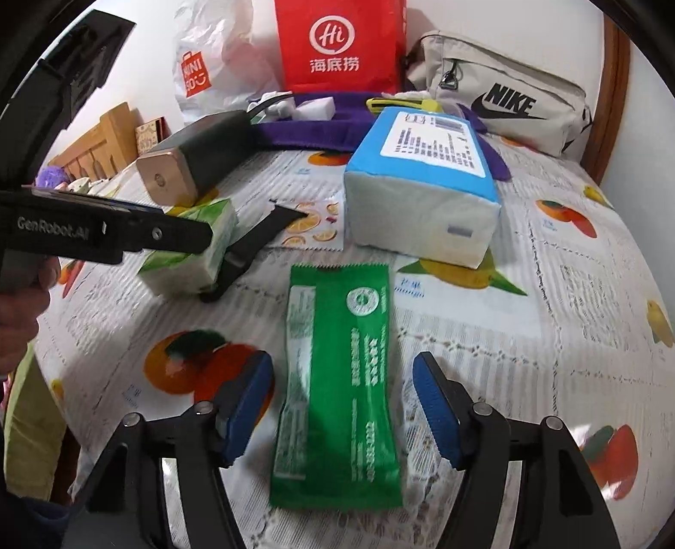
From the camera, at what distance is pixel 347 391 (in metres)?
0.110

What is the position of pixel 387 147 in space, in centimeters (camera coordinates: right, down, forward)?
(3.1, -8.0, 15.0)

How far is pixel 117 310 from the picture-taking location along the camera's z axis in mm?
146

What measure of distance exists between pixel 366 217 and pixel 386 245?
0.079 ft

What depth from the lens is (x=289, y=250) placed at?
173 mm

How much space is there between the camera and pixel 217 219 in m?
0.158

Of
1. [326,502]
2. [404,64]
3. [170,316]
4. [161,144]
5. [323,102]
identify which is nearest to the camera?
[326,502]

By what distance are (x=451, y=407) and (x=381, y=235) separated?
113 mm

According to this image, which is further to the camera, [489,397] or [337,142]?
[337,142]

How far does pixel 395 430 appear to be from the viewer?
99 mm

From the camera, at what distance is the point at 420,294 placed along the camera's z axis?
0.143 meters

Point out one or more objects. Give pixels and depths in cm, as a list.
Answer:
- tissue pack [186, 253]: 12.4 cm
- flat dark green sachet [341, 382]: 11.3 cm

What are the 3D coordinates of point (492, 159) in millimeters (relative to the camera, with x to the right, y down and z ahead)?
(172, -131, 240)

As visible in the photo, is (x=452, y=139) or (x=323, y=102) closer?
(x=452, y=139)

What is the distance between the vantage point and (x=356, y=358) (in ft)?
0.393

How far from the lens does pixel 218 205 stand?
171 mm

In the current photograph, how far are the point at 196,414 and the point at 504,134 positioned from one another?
53.0 cm

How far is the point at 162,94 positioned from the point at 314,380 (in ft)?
3.279
